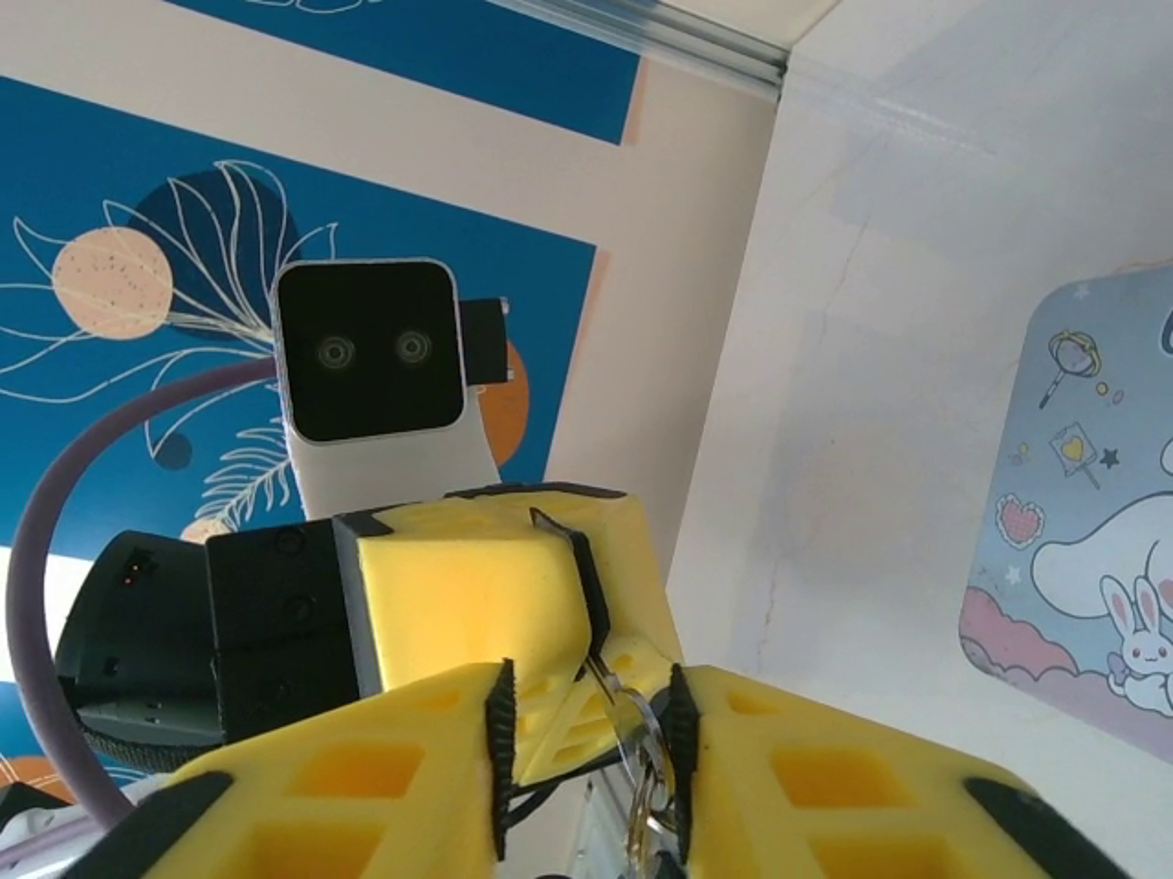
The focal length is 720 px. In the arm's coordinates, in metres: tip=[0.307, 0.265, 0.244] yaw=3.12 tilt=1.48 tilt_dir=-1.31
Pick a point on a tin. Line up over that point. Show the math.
Tin: at (1102, 586)
Where the gripper would land: (593, 696)
Gap right in the image ~ -0.028 m (measured parallel to the ground, though from here the point appears right of the landing spot)
Gap up in the image ~ 0.070 m
Image right, in the arm's axes = (cos(yaw), sin(yaw)) = (cos(3.12), sin(3.12)) = (-1.000, 0.022)
Image up, in the arm's axes = (-sin(yaw), cos(yaw)) = (-0.022, -1.000)
Move = gap right * image right + gap up * image up = -0.028 * (-1.000, 0.022) + 0.070 * (-0.022, -1.000) = (0.026, -0.071) m
Goal = tip + move = (0.307, 0.265) + (0.026, -0.071) = (0.333, 0.194) m
Distance to move = sqrt(0.026**2 + (-0.071)**2) = 0.076 m
Lined up before moving (within 0.02 m)? 0.076 >= 0.02, so no
